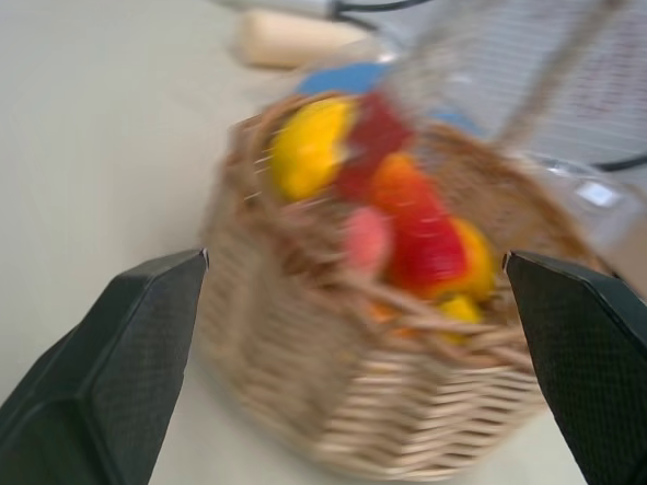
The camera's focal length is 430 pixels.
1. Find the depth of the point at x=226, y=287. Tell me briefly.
Measured from the camera, the point at x=226, y=287 is 18.6 cm away.
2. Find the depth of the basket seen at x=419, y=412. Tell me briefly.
Measured from the camera, the basket seen at x=419, y=412 is 16.1 cm away.
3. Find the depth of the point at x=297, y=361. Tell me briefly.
Measured from the camera, the point at x=297, y=361 is 16.7 cm away.
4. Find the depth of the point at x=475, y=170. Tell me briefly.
Measured from the camera, the point at x=475, y=170 is 28.0 cm away.
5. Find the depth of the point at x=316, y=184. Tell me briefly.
Measured from the camera, the point at x=316, y=184 is 18.8 cm away.
